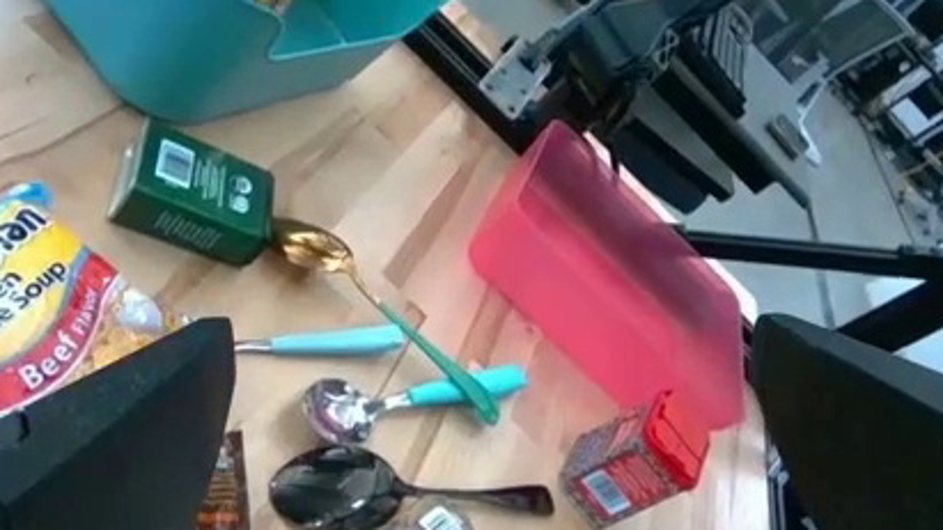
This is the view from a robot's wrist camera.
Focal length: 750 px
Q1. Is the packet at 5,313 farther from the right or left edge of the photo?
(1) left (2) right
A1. (2)

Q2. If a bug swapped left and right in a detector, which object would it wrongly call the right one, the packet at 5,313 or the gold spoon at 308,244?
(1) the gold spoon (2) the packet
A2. (2)

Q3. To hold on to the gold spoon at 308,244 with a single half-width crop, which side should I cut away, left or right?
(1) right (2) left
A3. (1)

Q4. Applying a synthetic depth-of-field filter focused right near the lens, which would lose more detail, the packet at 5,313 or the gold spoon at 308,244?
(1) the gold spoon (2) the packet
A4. (1)

